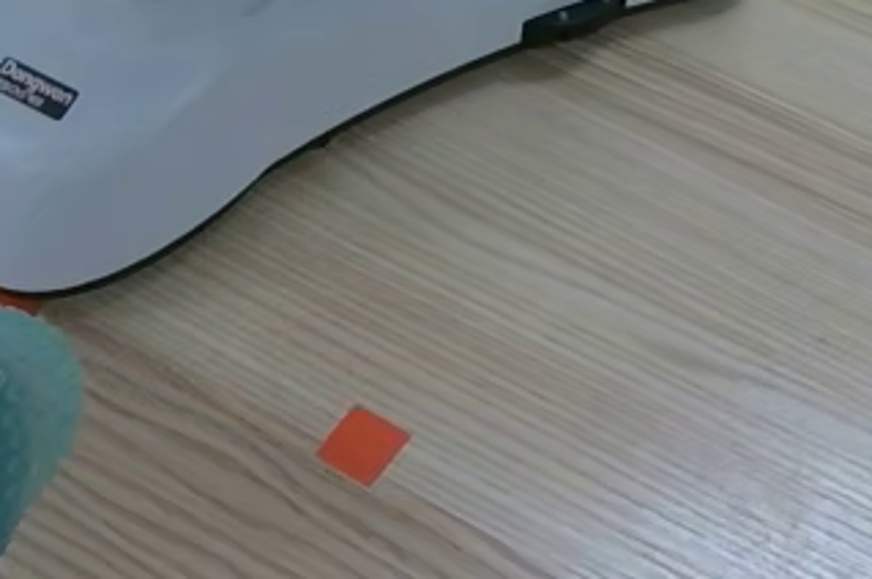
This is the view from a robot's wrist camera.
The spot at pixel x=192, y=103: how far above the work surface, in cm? Around 5.6 centimeters.
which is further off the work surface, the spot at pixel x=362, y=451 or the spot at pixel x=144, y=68 The spot at pixel x=144, y=68.
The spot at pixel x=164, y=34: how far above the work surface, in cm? Around 6.6 centimeters.
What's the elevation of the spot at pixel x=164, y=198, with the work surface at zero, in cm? Around 3.3 centimeters.
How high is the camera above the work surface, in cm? Around 27.8 centimeters.
